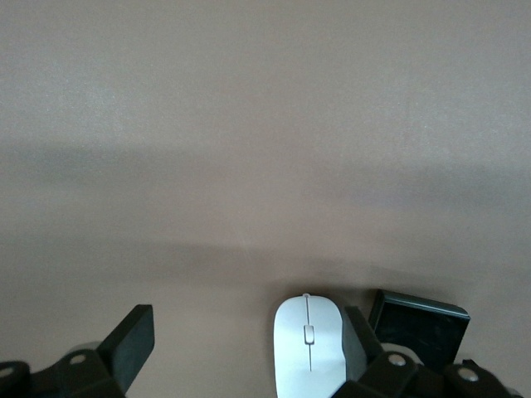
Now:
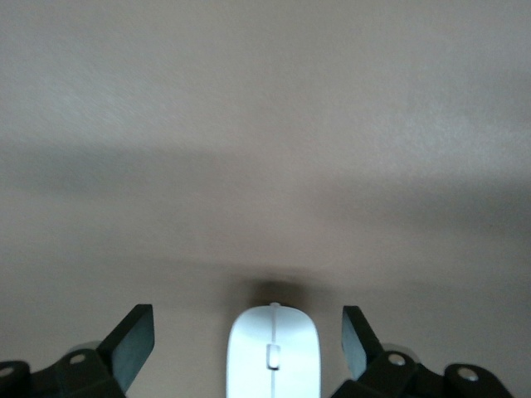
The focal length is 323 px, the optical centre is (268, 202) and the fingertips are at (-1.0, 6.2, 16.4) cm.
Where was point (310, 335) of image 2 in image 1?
[337, 317]
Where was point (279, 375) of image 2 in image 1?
[314, 348]
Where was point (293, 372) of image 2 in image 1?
[326, 346]
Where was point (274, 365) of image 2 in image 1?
[310, 340]
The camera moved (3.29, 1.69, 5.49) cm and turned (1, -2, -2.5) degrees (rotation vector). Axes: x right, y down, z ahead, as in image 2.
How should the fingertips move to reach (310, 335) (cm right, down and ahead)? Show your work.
Match in image 1: (337, 317)
Lens distortion: small
Without the rotation = (337, 317) rotated by (-1, 2, 2.5) degrees = (344, 328)
Disparity in x = 344 - 310 = 34 px
Pixels from centre = 344 - 268 = 76 px
Depth = (focal length * move right - pixels from centre * move ahead) / disparity = (323 * 3.29 - 76 * 5.49) / 34 = (1062.67 - 417.24) / 34 = 645.43 / 34 = 19.0 cm
Right of the camera = (x - centre x) * depth / focal length = (310 - 268) * 19.0 / 323 = 2.5 cm
Down from the camera = (y - centre y) * depth / focal length = (335 - 202) * 19.0 / 323 = 7.8 cm
From the fingertips = (right, down, depth) - fingertips = (2.5, 7.8, 19.0) - (-1.0, 6.2, 16.4) = (3.5, 1.6, 2.6) cm
Would closing now pinch that exact spot? no
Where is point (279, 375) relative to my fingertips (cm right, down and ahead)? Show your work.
Match in image 1: (314, 348)
Lens distortion: small
Without the rotation = (314, 348) rotated by (-1, 2, 2.5) degrees = (319, 358)
Disparity in x = 319 - 279 = 40 px
Pixels from centre = 319 - 268 = 51 px
Depth = (focal length * move right - pixels from centre * move ahead) / disparity = (323 * 3.29 - 51 * 5.49) / 40 = (1062.67 - 279.99) / 40 = 782.68 / 40 = 19.6 cm
Right of the camera: about 0.7 cm
Down from the camera: about 10.7 cm
From the fingertips = (right, down, depth) - fingertips = (0.7, 10.7, 19.6) - (-1.0, 6.2, 16.4) = (1.7, 4.5, 3.2) cm
Would closing now pinch that exact spot? no
